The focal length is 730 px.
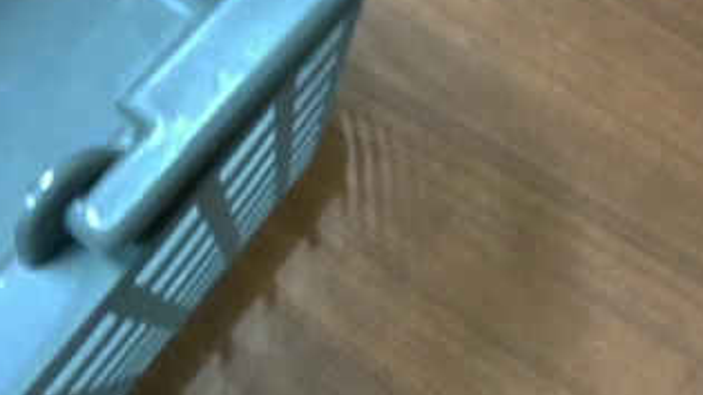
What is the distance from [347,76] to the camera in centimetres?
42.9

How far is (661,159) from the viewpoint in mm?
420

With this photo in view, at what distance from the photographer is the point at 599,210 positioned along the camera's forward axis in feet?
1.347

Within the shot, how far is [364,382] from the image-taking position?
38.2cm

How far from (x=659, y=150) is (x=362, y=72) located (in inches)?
7.26

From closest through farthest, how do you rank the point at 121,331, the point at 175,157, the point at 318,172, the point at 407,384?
the point at 175,157 → the point at 121,331 → the point at 407,384 → the point at 318,172

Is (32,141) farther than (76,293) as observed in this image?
Yes

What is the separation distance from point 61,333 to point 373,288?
0.830 feet

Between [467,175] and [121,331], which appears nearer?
[121,331]

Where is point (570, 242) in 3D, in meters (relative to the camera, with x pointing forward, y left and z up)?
(0.405, -0.127, -0.026)

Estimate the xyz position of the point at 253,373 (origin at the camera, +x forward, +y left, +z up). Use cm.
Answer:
(38.3, 4.9, -9.2)

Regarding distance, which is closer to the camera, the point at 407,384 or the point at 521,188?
the point at 407,384

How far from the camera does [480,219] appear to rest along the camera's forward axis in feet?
1.337

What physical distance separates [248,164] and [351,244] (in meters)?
0.164

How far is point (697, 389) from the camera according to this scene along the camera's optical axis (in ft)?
1.257

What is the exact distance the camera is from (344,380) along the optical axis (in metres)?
0.382

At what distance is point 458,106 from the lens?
0.426 m

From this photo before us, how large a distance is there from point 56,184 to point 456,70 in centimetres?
32.0

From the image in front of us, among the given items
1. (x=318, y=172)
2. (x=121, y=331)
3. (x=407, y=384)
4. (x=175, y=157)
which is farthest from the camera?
(x=318, y=172)

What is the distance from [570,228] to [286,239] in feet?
0.527

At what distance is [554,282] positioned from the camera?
1.308ft

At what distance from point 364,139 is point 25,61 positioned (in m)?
0.175

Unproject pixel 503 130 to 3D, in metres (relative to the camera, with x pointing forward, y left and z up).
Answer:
(0.423, -0.090, 0.039)
